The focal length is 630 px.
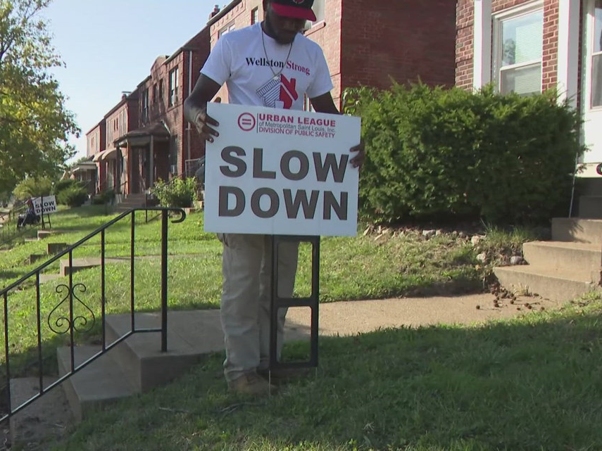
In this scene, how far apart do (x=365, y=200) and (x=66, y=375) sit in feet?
17.1

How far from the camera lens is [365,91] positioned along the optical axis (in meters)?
9.07

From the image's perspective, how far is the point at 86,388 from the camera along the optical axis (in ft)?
13.1

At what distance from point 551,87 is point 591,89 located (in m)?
1.09

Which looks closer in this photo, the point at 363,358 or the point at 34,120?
the point at 363,358

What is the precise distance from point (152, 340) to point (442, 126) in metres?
4.43

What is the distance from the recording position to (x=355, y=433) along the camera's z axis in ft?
8.84

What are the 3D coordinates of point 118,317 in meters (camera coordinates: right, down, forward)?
(-1.46, 0.74, 5.02)

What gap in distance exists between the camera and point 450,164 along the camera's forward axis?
720 centimetres

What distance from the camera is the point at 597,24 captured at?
8726mm

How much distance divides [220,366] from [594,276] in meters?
3.39

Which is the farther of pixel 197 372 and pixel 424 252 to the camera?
pixel 424 252

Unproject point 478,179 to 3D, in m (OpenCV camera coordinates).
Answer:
(2.00, -0.52, 7.10)

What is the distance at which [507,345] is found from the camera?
3697 millimetres

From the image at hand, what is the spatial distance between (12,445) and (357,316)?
2.74 meters

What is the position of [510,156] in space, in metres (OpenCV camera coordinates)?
(2.33, -0.77, 7.01)

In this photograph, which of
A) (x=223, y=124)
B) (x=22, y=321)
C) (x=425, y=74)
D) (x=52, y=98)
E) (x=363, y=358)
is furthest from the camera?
(x=52, y=98)

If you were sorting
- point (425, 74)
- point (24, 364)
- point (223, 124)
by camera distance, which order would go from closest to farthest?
point (223, 124) → point (24, 364) → point (425, 74)

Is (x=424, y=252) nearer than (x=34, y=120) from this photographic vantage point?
Yes

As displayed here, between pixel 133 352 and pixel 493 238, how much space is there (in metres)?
4.43

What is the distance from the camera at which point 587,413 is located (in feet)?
8.60

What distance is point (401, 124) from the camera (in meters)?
7.51

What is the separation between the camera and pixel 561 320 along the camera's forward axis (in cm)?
409
